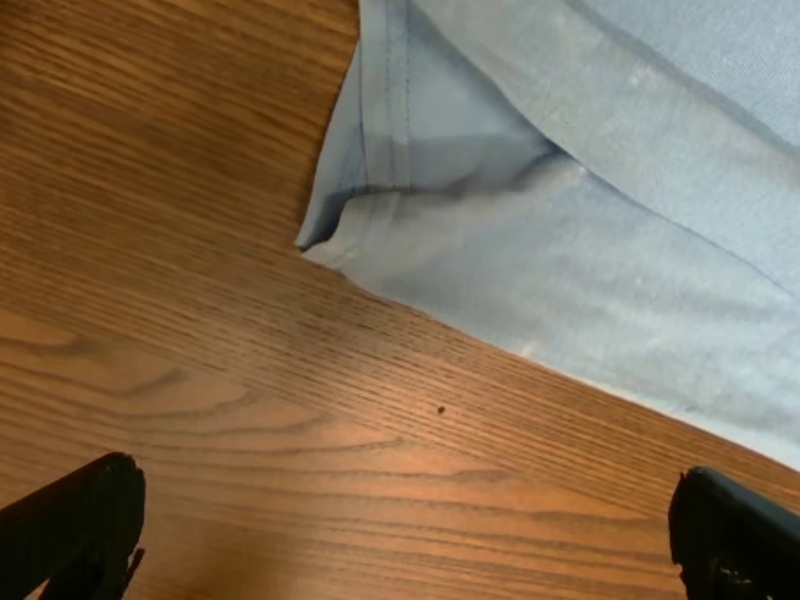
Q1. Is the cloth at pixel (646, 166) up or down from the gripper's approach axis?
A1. Up.

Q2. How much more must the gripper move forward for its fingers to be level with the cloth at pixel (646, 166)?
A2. 11.9 cm.

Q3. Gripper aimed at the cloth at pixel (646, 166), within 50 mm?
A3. No.

